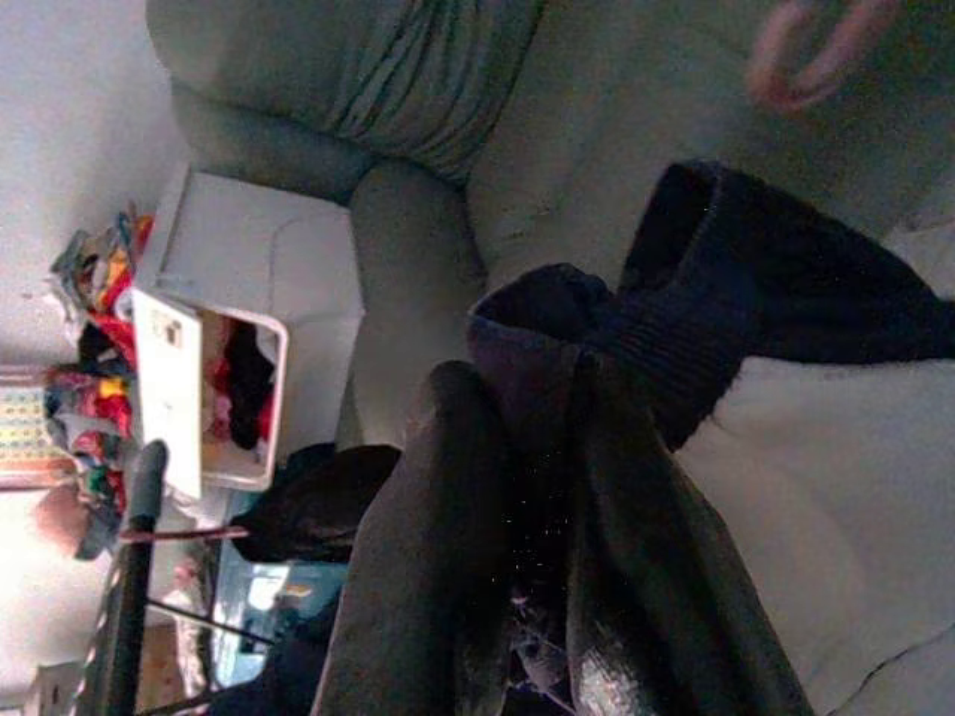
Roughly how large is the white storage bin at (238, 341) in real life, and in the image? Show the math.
True size ≈ 45.4 cm
Edge pixels: (206, 481), (274, 189)
Size in the image = √((274 - 206)² + (481 - 189)²) = 300 px
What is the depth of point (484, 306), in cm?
10.0
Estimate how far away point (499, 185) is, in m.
0.83
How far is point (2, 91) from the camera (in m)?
0.97
